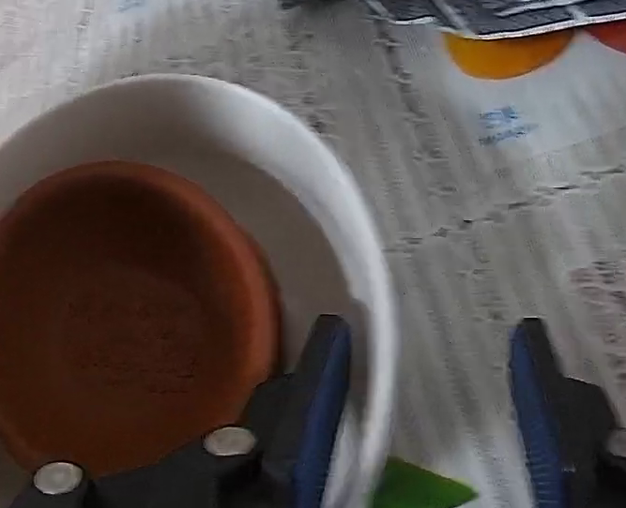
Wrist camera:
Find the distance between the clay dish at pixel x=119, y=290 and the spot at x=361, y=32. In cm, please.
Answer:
~11.6 cm
